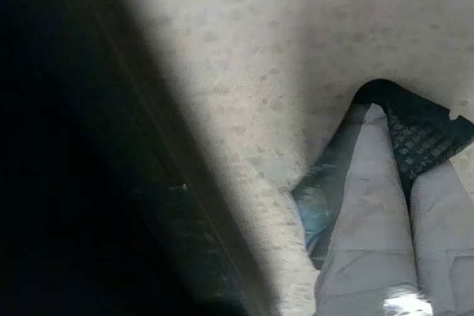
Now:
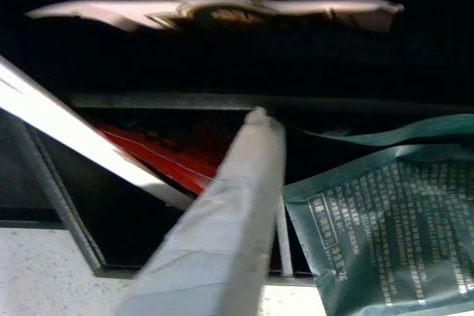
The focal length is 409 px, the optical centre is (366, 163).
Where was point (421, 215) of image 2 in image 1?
moved
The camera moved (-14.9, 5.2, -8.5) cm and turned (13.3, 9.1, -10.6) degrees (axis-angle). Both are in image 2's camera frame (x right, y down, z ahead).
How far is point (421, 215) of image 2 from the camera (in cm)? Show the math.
In image 1: it moved, so can't triangulate
Estimated depth ≈ 13.7 cm
